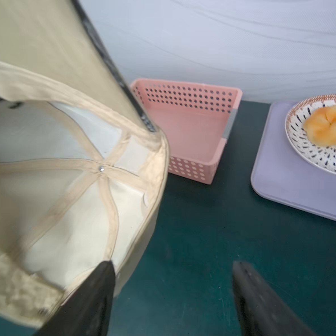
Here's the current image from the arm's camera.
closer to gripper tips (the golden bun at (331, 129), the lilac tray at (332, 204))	The lilac tray.
